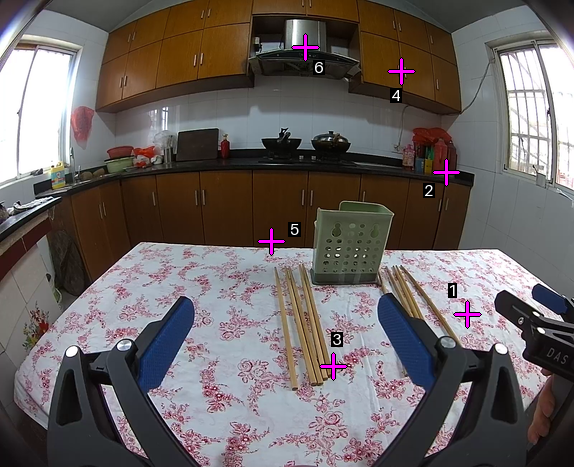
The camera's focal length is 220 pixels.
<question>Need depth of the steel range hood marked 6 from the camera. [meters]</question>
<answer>1.30 metres</answer>
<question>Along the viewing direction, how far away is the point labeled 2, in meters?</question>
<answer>1.61 metres</answer>
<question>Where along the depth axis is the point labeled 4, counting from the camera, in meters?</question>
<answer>1.29 metres</answer>
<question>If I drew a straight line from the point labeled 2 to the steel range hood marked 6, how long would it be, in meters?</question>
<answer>1.65 metres</answer>
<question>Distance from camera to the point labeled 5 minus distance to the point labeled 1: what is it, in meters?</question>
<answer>1.33 metres</answer>
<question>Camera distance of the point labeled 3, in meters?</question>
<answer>0.22 metres</answer>
